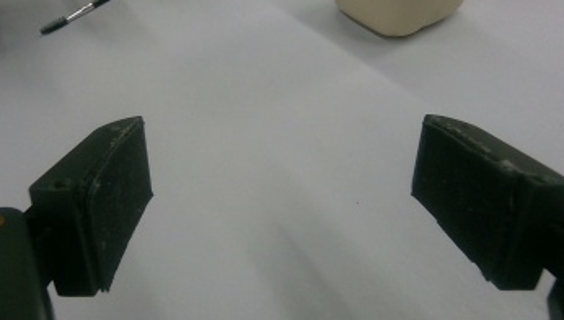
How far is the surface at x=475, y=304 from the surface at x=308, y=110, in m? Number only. 0.136
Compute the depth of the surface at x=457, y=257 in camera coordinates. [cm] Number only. 16.5
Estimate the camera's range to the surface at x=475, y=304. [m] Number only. 0.152
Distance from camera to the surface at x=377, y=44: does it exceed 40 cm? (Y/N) N
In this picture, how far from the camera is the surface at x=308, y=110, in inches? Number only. 9.1
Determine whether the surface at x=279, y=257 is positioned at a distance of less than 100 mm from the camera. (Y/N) N
